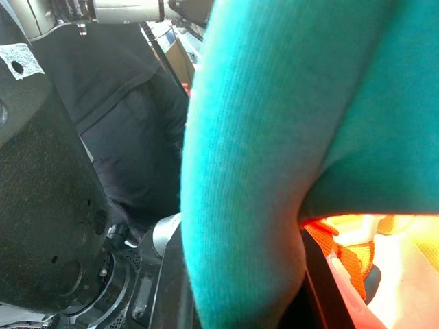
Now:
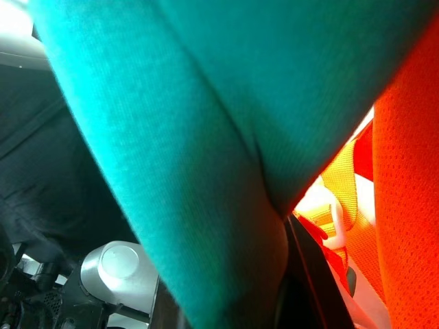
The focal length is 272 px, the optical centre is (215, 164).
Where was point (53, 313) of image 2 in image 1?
[135, 267]
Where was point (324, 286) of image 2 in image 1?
on the gripper
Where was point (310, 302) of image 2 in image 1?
on the gripper
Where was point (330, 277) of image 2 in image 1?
on the gripper
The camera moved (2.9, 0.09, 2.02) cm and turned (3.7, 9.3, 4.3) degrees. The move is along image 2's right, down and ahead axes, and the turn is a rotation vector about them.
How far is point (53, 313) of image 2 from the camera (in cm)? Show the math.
Match in image 1: (135, 267)
Lens distortion: small
With the camera's turn undone = (135, 267) rotated by (-3.7, -9.3, -4.3) degrees = (91, 303)
Parallax in x = 91 - 53 = 38 px
Pixels from centre = 91 - 215 = -124 px
Depth = (focal length * move right - pixels from centre * move ahead) / parallax = (272 * 2.9 - (-124) * 2.02) / 38 = (788.8 - (-250.48)) / 38 = 1039.28 / 38 = 27.3 cm
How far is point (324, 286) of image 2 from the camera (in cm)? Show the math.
Match in image 1: it moves with the camera, so can't triangulate
Depth: about 6.2 cm
